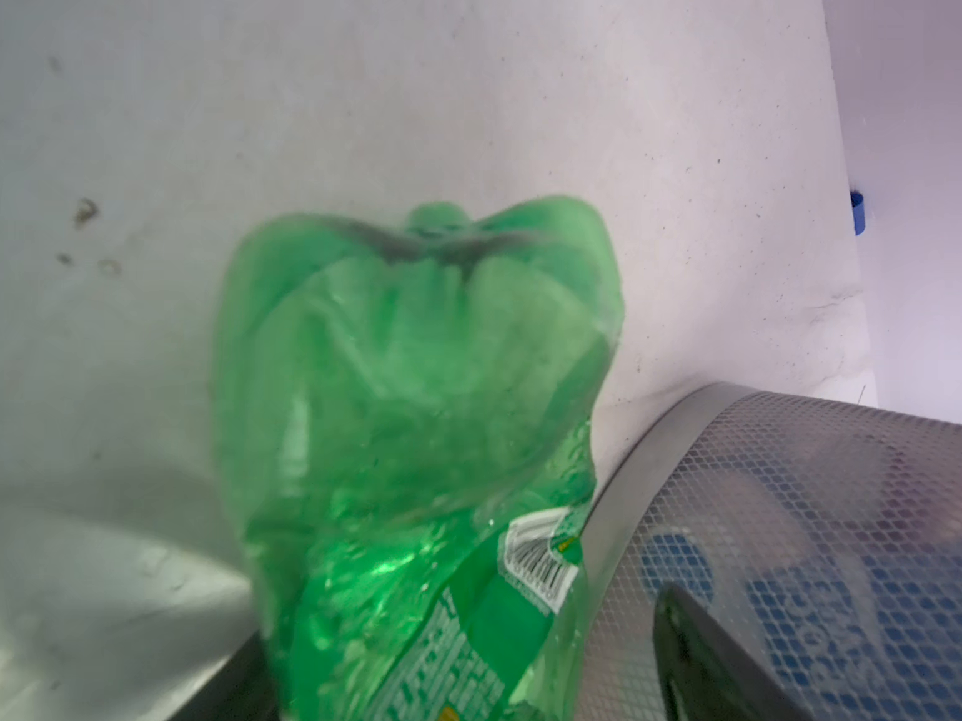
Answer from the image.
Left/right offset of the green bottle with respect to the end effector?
Left by 0.5 cm
